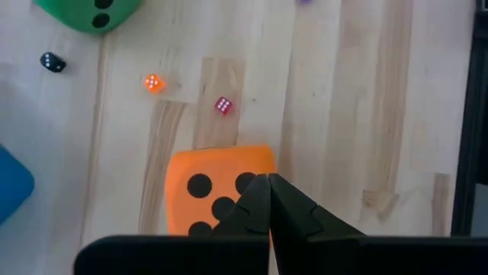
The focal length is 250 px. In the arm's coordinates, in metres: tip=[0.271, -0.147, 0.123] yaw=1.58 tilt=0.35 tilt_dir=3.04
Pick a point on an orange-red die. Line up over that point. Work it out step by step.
Orange-red die: pixel (210, 174)
Spot straight below the gripper: (257, 167)
Offset right in the image ≈ -0.032 m
Offset up in the image ≈ -0.004 m
Image right, in the arm's axes = (cos(yaw), sin(yaw)) = (cos(1.58), sin(1.58)) = (-0.009, 1.000)
Image up, in the arm's axes = (-sin(yaw), cos(yaw)) = (-1.000, -0.009)
Move = offset right · image right + offset up · image up = -0.032 · (-0.009, 1.000) + (-0.004) · (-1.000, -0.009) = (0.004, -0.032) m
Goal = tip + move = (0.271, -0.147) + (0.004, -0.032) = (0.275, -0.179) m
Distance to move = √(0.004² + (-0.032)²) = 0.032 m
Lined up before the move (within 0.02 m)? 0.032 ≥ 0.02, so no
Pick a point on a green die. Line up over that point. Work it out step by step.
Green die: pixel (92, 16)
Spot straight below the gripper: (257, 167)
Offset right in the image ≈ -0.140 m
Offset up in the image ≈ 0.126 m
Image right, in the arm's axes = (cos(yaw), sin(yaw)) = (cos(1.58), sin(1.58)) = (-0.009, 1.000)
Image up, in the arm's axes = (-sin(yaw), cos(yaw)) = (-1.000, -0.009)
Move = offset right · image right + offset up · image up = -0.140 · (-0.009, 1.000) + 0.126 · (-1.000, -0.009) = (-0.125, -0.141) m
Goal = tip + move = (0.271, -0.147) + (-0.125, -0.141) = (0.146, -0.288) m
Distance to move = √((-0.125)² + (-0.141)²) = 0.188 m
Lined up before the move (within 0.02 m)? 0.188 ≥ 0.02, so no
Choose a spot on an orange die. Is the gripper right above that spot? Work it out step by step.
Orange die: pixel (155, 83)
Spot straight below the gripper: (257, 167)
Offset right in the image ≈ -0.093 m
Offset up in the image ≈ 0.073 m
Image right, in the arm's axes = (cos(yaw), sin(yaw)) = (cos(1.58), sin(1.58)) = (-0.009, 1.000)
Image up, in the arm's axes = (-sin(yaw), cos(yaw)) = (-1.000, -0.009)
Move = offset right · image right + offset up · image up = -0.093 · (-0.009, 1.000) + 0.073 · (-1.000, -0.009) = (-0.072, -0.094) m
Goal = tip + move = (0.271, -0.147) + (-0.072, -0.094) = (0.199, -0.241) m
Distance to move = √((-0.072)² + (-0.094)²) = 0.118 m
Lined up (within 0.02 m)? 0.118 ≥ 0.02, so no
